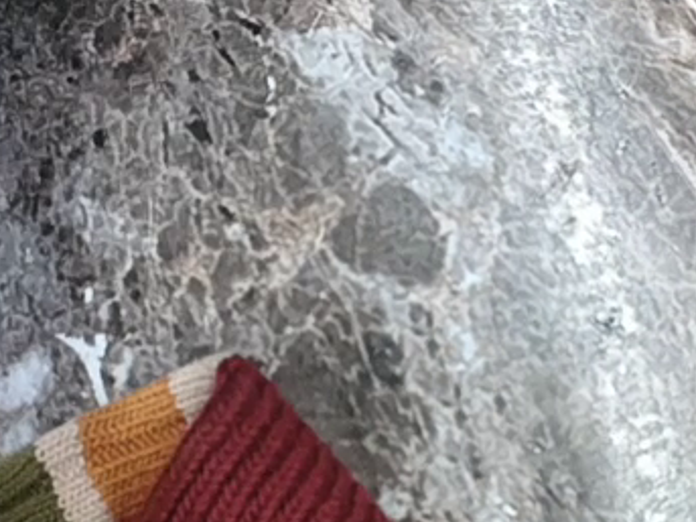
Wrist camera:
The spot at pixel (597, 451) sits 10.1 cm from the camera.
The vector from the spot at pixel (67, 252) to the spot at pixel (289, 492) has a length of 5.2 cm.
The range from the camera to the spot at pixel (461, 100) is 11.1 cm.
